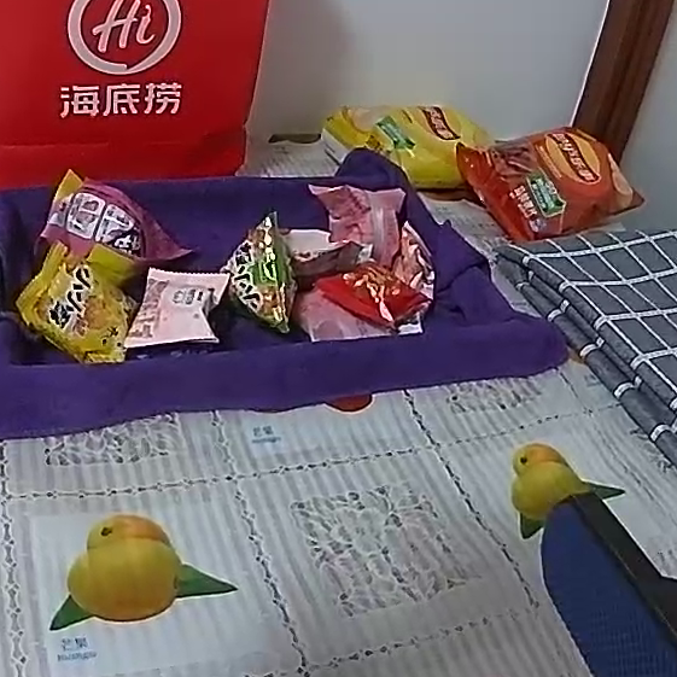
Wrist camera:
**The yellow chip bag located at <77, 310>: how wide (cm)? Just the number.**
6.8

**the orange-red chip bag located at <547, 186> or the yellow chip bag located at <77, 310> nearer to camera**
yellow chip bag

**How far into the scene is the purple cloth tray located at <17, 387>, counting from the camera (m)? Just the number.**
0.380

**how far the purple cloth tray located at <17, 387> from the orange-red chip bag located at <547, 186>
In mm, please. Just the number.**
492

